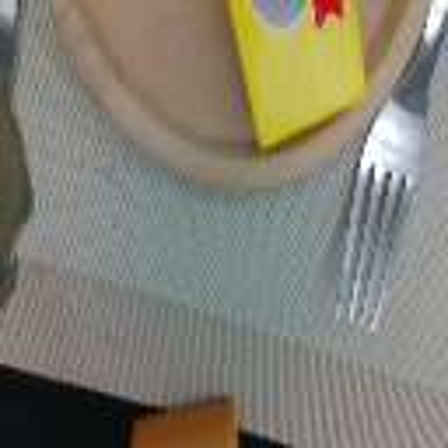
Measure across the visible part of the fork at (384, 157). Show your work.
Actual span: about 2.2 cm
Edge pixels: (361, 151), (419, 167)
Apparent span = sqrt((419 - 361)^2 + (167 - 151)^2) = 60 px
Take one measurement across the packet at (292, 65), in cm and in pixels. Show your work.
Actual span: about 3.3 cm
Edge pixels: (246, 75), (359, 52)
Apparent span = sqrt((359 - 246)^2 + (75 - 52)^2) = 115 px
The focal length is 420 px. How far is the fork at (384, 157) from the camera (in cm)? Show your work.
Distance from the camera = focal length * actual span / apparent span = 420 * 2.2 / 60 = 15.4 cm
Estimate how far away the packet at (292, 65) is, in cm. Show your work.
Distance from the camera = focal length * actual span / apparent span = 420 * 3.3 / 115 = 12.1 cm
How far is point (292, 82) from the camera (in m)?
0.127
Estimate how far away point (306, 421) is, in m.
0.207
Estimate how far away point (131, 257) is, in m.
0.181
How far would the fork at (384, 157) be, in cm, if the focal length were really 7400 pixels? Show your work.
Distance from the camera = focal length * actual span / apparent span = 7400 * 2.2 / 60 = 271.3 cm
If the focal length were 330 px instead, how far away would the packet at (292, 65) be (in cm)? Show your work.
Distance from the camera = focal length * actual span / apparent span = 330 * 3.3 / 115 = 9.5 cm
